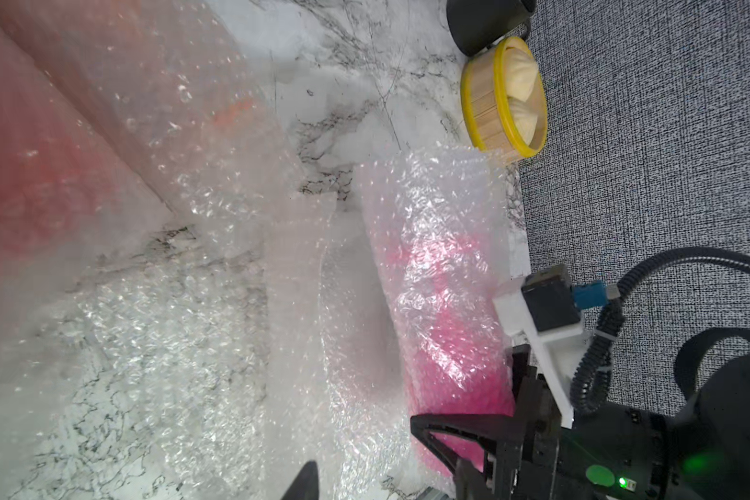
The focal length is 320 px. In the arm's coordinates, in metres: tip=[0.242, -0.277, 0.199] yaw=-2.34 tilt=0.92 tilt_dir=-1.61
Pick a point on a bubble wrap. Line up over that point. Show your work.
Bubble wrap: pixel (189, 348)
Spot straight below the gripper: (381, 474)
Error right in the image ≈ -0.006 m
Error up in the image ≈ 0.026 m
Image right, in the arm's axes = (cos(yaw), sin(yaw)) = (cos(-2.34), sin(-2.34)) = (-0.696, -0.718)
Image up, in the arm's axes = (-sin(yaw), cos(yaw)) = (0.718, -0.696)
Move = error right · image right + error up · image up = -0.006 · (-0.696, -0.718) + 0.026 · (0.718, -0.696) = (0.023, -0.014) m
Target = tip + move = (0.242, -0.277) + (0.023, -0.014) = (0.265, -0.291) m
Length of the move = √(0.023² + (-0.014)²) = 0.027 m
Lined up before the move (within 0.02 m)? 0.027 ≥ 0.02, so no
